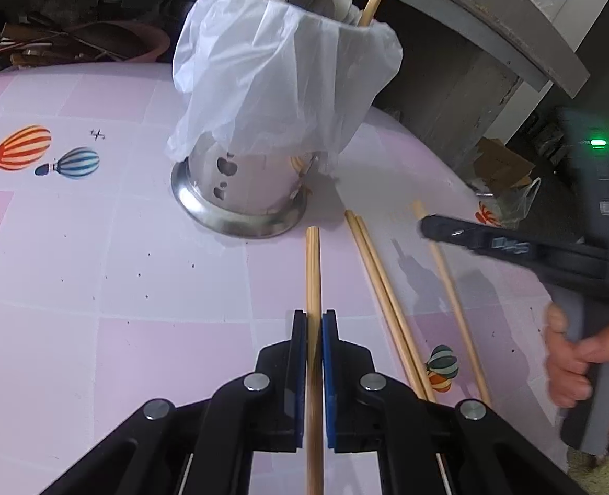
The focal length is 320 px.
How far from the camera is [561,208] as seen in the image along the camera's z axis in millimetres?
2394

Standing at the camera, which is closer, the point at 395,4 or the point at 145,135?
the point at 145,135

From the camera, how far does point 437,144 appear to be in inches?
20.98

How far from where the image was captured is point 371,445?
0.066 m

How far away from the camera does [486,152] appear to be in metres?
0.812

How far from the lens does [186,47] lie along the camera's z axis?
0.164 metres

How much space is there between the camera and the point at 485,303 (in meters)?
0.295

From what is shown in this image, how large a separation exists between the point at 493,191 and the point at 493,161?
0.682ft

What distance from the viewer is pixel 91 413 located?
12.8cm

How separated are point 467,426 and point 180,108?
0.350 metres

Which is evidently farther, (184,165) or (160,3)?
(160,3)

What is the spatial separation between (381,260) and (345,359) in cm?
19.6

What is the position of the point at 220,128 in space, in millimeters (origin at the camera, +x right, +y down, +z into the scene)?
(-43, -61, 154)

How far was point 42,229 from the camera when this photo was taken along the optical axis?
174 mm

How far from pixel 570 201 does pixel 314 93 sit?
406.0cm

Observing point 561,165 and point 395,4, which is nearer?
point 395,4

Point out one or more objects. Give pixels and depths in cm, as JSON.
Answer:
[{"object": "white plastic bag", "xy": [282, 77], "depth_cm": 13.8}, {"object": "wooden chopstick", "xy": [313, 270], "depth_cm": 14.3}, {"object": "metal utensil holder", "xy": [240, 181], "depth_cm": 21.0}, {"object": "table", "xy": [52, 249], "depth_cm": 17.1}]

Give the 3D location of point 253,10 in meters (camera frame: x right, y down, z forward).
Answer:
(-0.025, -0.111, 0.120)
